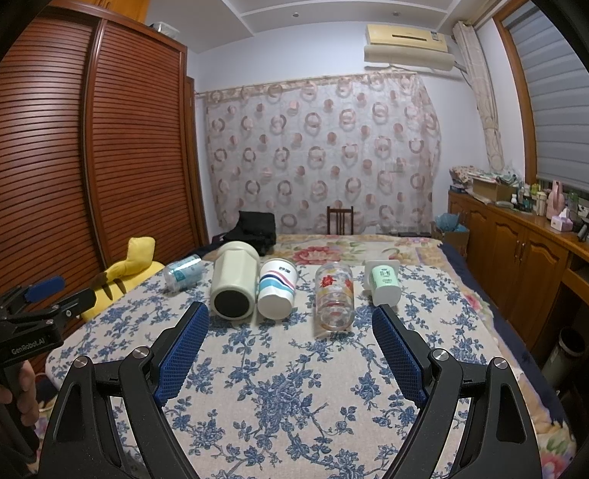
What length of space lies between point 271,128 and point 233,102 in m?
0.506

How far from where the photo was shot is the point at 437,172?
1.861 m

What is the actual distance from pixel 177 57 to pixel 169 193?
907mm

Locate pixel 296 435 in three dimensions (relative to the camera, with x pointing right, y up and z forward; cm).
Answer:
(0.3, -18.1, 16.1)

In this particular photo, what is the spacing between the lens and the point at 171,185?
1.181 metres

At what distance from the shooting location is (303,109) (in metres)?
1.930

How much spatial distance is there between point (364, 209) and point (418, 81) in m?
1.394

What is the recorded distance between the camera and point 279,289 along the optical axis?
1.117 ft

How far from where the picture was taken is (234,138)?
2.114 m

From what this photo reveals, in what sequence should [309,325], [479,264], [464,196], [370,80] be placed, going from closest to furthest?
1. [309,325]
2. [479,264]
3. [464,196]
4. [370,80]

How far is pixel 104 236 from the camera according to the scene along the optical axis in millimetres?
735

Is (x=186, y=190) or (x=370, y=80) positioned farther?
(x=370, y=80)

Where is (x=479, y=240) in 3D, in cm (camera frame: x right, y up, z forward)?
(138.9, -0.6, 136.7)

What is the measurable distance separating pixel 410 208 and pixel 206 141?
6.955 feet

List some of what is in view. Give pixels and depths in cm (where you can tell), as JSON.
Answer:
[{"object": "wooden cabinet", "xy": [526, 255]}, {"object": "floral bedspread", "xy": [281, 369], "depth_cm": 24.7}, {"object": "cream mug", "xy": [234, 280], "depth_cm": 33.3}, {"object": "small green cup", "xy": [385, 284], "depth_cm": 33.2}]

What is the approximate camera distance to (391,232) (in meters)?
2.098

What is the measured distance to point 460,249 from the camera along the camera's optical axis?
1544 millimetres

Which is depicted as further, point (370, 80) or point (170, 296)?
point (370, 80)
